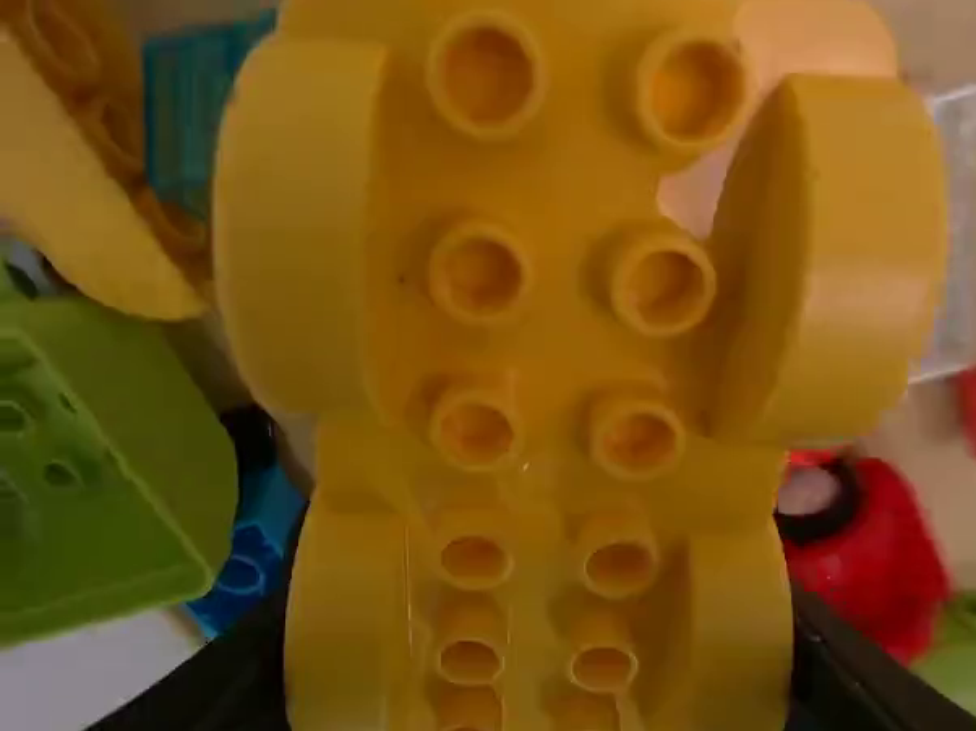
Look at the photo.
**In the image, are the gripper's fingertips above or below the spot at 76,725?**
In the image, the gripper's fingertips are above the spot at 76,725.

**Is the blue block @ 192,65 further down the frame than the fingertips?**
No.

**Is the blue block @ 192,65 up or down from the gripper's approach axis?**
To aim directly at the blue block @ 192,65, the end effector must shift, in its own frame, up.

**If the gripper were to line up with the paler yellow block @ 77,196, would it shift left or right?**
The answer is left.

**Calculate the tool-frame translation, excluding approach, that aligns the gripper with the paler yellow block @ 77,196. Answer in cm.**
In the end effector's frame, pointing the fingers straight at the paler yellow block @ 77,196 calls for a shift of 8 cm left and 5 cm up.

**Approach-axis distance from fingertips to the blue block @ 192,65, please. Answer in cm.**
Close to 6 cm.

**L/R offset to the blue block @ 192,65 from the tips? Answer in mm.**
Roughly 63 mm left for the blue block @ 192,65.

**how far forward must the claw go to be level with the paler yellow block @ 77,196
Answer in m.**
About 0.04 m.

